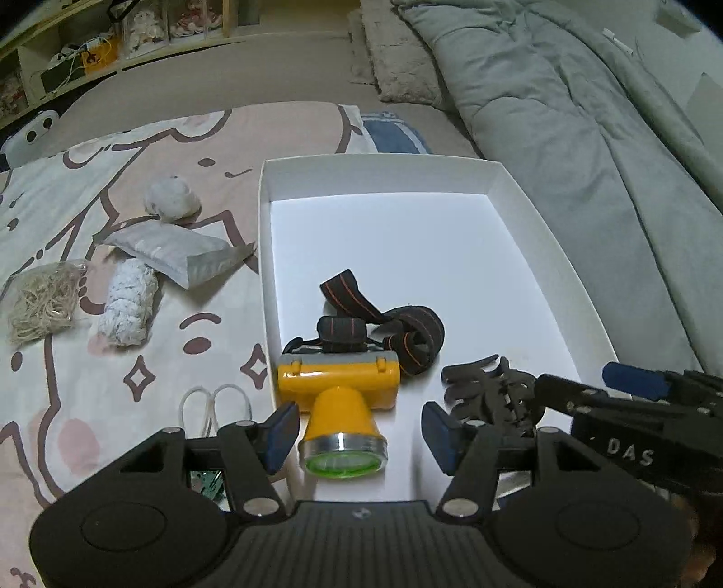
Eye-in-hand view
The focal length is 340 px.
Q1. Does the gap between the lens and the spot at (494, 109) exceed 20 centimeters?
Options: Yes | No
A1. Yes

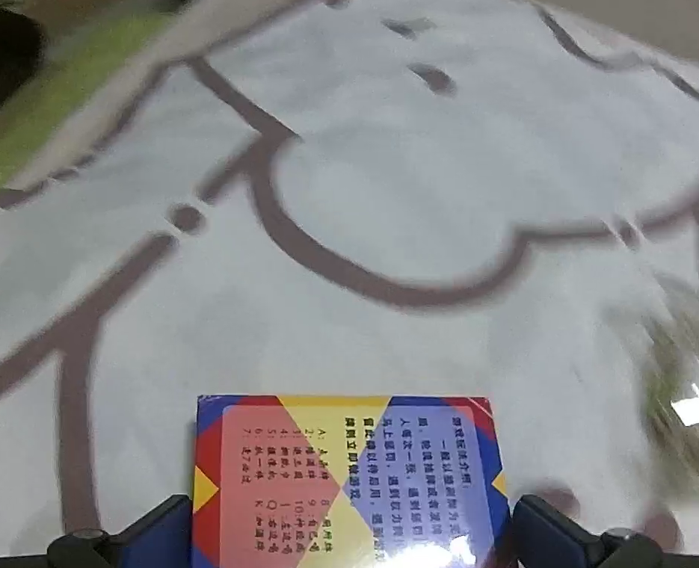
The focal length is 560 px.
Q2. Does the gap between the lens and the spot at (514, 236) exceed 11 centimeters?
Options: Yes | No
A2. Yes

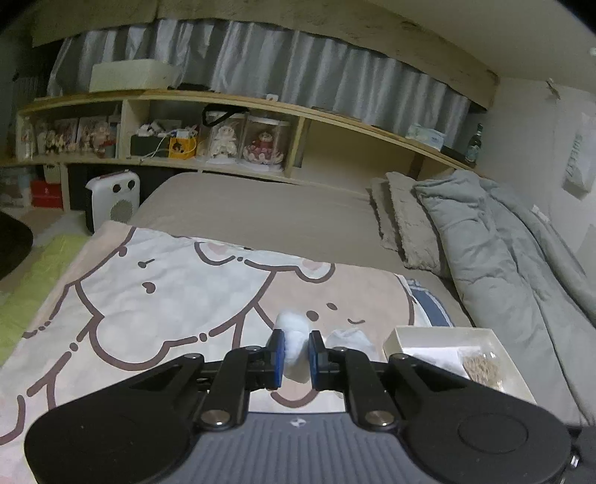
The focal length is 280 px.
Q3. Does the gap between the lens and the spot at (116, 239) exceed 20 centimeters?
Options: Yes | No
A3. Yes

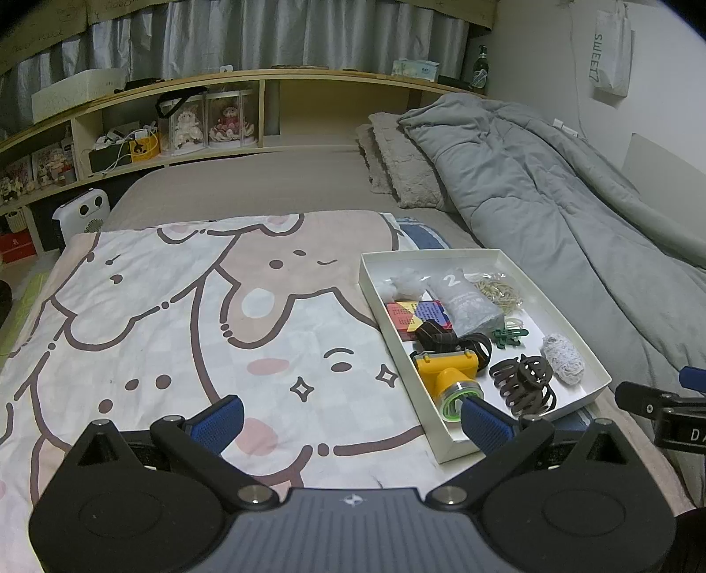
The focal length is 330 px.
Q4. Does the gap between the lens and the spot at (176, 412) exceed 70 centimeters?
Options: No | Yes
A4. No

